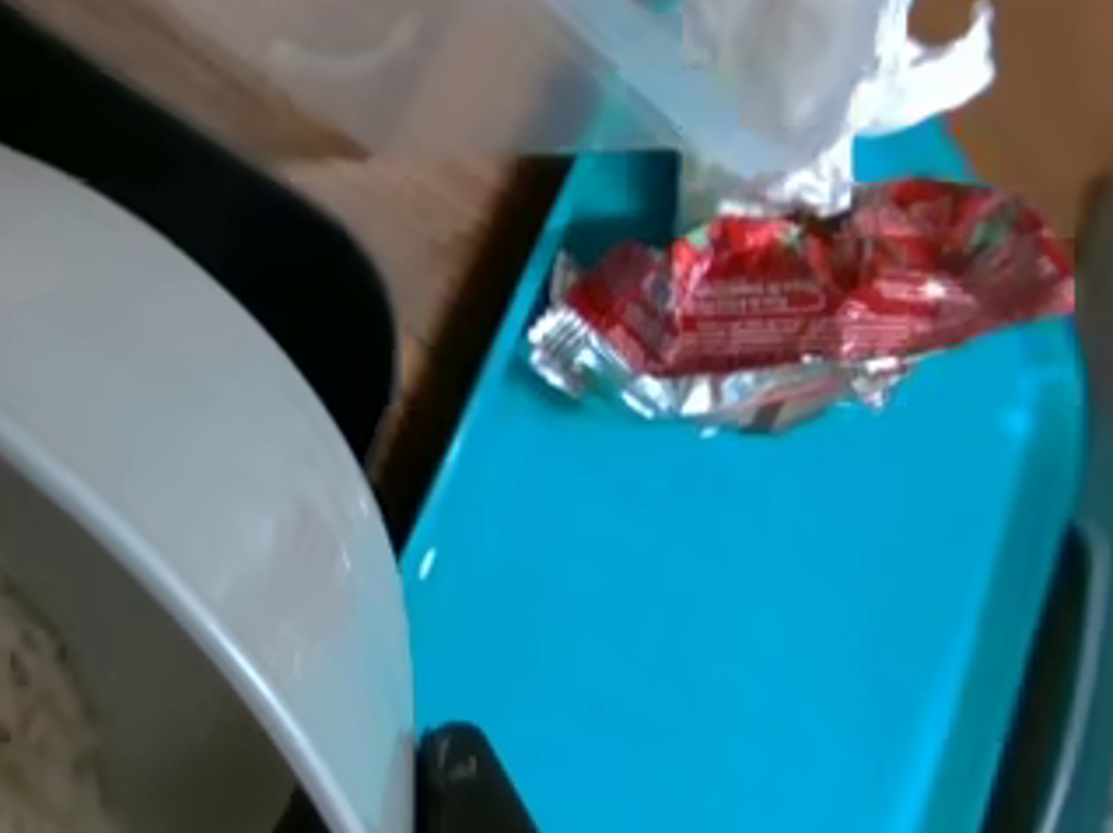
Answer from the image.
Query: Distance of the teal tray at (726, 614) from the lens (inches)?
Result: Approx. 13.0 inches.
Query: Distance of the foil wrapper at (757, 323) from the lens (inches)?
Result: Approx. 9.7 inches.
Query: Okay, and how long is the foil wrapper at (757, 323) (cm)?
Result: Approx. 12.0 centimeters.
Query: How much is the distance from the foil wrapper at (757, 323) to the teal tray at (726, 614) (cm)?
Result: Approx. 11.8 centimeters.
